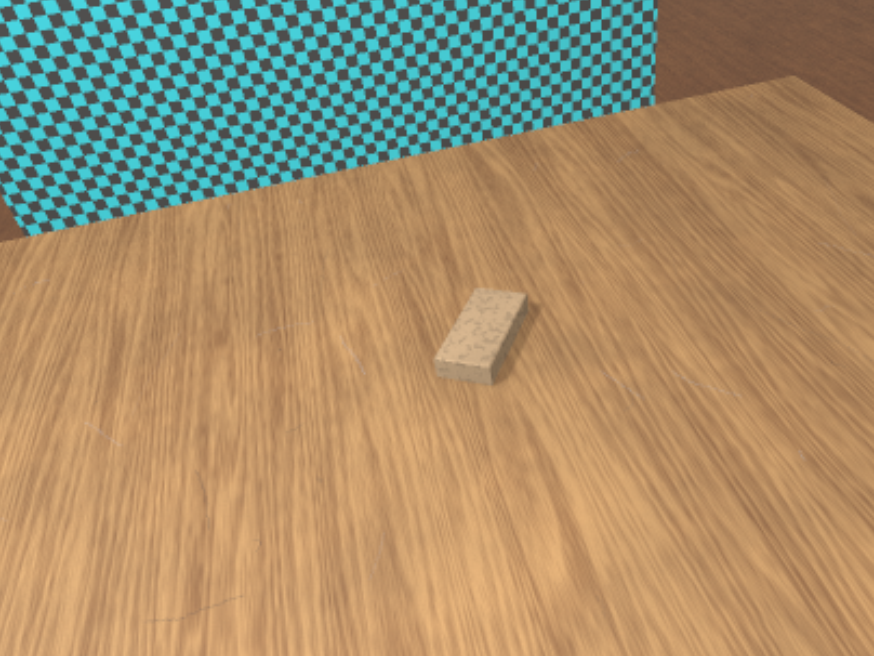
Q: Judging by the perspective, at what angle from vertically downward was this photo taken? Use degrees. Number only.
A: 52
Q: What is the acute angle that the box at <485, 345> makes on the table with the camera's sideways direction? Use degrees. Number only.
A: 68
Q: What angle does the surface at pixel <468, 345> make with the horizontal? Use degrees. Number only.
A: 0
